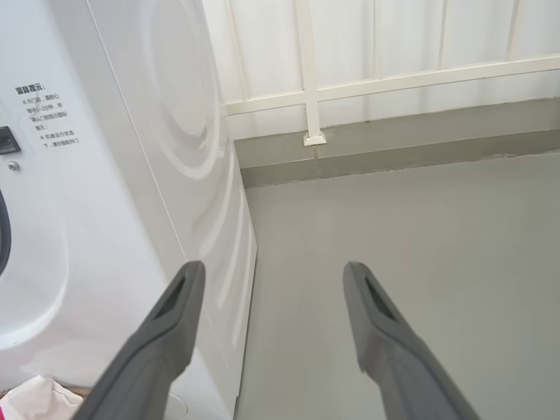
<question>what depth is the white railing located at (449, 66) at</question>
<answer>roughly 115.6 cm</answer>
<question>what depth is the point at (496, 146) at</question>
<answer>roughly 107.5 cm</answer>
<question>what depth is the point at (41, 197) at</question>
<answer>roughly 31.7 cm</answer>
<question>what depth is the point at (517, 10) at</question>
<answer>roughly 104.4 cm</answer>
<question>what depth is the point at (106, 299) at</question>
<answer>roughly 36.4 cm</answer>
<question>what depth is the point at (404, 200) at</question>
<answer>roughly 97.6 cm</answer>
